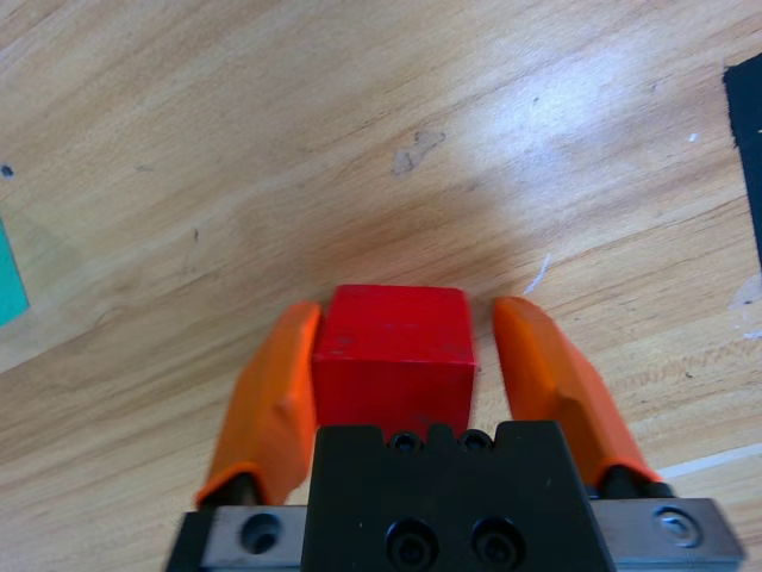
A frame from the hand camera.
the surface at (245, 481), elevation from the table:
73 mm
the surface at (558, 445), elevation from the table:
79 mm
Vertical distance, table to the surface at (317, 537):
94 mm
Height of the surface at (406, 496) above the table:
88 mm
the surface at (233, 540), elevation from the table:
88 mm
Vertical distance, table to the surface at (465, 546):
95 mm
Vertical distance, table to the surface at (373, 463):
83 mm
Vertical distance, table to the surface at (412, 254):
0 mm
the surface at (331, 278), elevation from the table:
0 mm
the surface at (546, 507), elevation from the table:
89 mm
